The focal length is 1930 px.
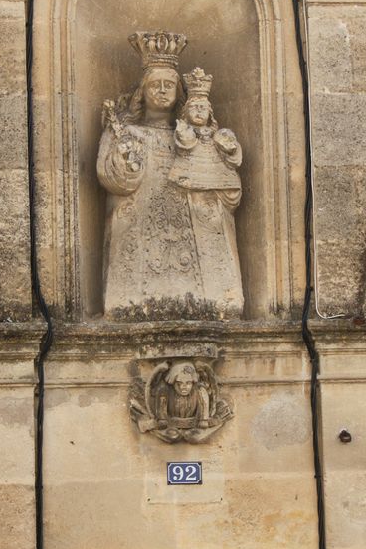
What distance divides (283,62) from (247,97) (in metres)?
0.31

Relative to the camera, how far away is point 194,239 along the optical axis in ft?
34.2

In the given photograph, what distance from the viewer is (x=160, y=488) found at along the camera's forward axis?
10256 millimetres

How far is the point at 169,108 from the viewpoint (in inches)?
421

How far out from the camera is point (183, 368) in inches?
400

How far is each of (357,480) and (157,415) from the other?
1.13 m

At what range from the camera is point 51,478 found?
10192mm

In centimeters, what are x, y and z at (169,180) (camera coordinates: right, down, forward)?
(-7, -51, 1045)

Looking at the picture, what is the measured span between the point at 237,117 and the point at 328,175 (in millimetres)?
654

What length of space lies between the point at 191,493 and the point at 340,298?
1335 mm

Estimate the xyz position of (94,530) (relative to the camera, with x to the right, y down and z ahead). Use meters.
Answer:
(-0.46, 1.35, 10.17)

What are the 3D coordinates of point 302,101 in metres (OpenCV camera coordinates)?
(0.67, -0.96, 10.68)

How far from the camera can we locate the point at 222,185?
34.4 feet

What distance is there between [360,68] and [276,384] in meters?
1.83

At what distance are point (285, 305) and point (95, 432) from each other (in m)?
1.26

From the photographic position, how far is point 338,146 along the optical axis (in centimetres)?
1062

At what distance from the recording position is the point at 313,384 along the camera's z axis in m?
10.4

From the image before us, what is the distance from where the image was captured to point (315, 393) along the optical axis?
10.4 metres
